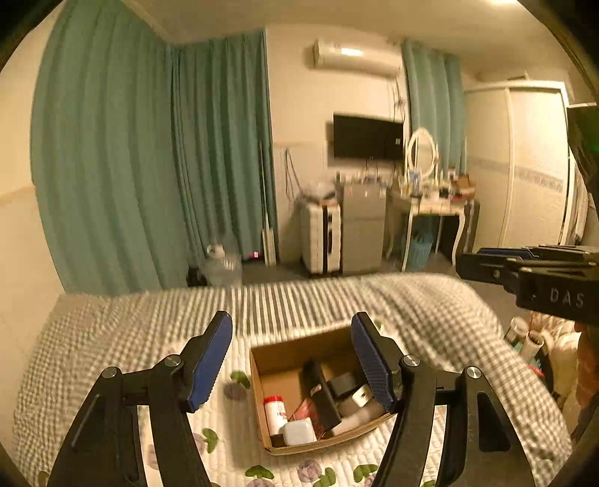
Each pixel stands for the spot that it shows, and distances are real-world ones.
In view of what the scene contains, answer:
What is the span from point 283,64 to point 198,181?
1403 millimetres

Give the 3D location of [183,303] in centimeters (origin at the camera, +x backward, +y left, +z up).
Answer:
(-58.3, 29.6, -13.1)

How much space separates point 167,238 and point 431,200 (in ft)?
7.496

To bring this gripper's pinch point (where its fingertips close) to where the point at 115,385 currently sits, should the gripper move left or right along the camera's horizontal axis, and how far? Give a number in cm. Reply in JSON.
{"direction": "left", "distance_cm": 6.0}

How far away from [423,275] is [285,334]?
1.612 feet

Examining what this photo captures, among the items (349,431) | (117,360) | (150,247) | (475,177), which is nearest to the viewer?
(349,431)

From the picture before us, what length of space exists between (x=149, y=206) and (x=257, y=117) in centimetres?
123.3

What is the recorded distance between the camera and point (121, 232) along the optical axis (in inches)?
41.00

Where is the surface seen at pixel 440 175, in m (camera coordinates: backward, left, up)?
(-1.970, -1.596, 0.867)

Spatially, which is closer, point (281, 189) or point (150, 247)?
point (150, 247)

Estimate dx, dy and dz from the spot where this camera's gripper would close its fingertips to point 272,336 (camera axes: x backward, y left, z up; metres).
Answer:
(-0.372, 0.041, -0.146)

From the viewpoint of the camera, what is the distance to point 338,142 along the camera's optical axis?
1.859 metres

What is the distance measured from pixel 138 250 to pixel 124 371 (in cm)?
107.8

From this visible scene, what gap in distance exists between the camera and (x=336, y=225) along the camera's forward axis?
1795mm

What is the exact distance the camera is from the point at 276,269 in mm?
2242

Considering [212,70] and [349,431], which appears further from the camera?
[212,70]

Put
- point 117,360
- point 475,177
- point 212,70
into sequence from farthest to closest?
point 475,177
point 212,70
point 117,360

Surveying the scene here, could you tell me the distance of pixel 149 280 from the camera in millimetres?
1323

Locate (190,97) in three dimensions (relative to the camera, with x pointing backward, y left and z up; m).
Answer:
(-1.650, 0.942, 1.498)

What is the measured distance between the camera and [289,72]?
1.628 meters

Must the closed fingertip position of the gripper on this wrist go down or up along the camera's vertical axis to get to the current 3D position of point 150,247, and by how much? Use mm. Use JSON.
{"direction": "up", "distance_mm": 97}

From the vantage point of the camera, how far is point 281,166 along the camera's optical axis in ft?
6.536

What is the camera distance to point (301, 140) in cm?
190.6

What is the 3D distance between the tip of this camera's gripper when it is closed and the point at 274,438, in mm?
311

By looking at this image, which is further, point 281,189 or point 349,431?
point 281,189

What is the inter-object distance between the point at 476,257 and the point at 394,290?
1.688 ft

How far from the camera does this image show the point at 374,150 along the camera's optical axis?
6.223 ft
